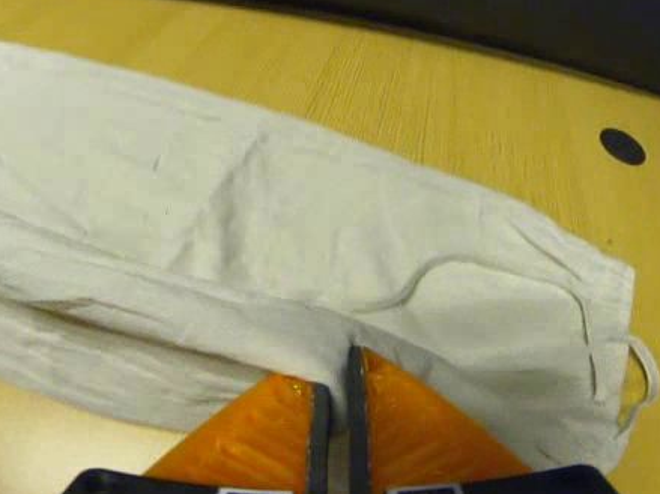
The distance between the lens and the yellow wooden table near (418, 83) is 42 cm.
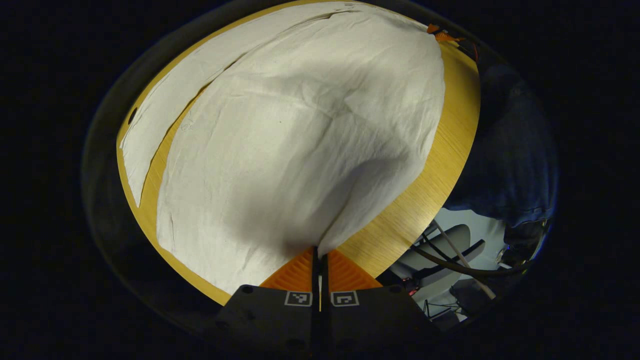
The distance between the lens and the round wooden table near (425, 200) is 12 cm.
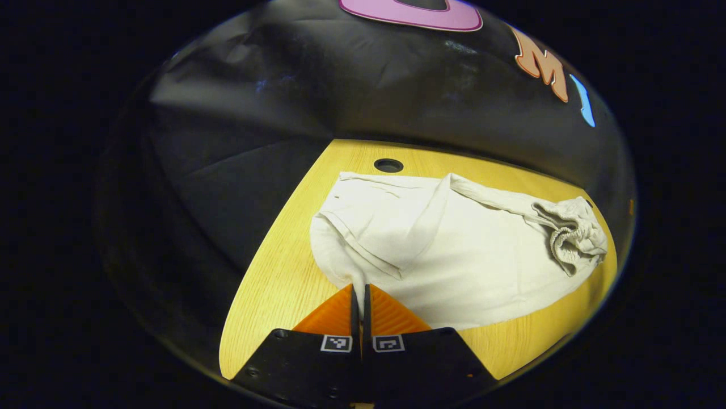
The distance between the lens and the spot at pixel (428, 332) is 6 cm.
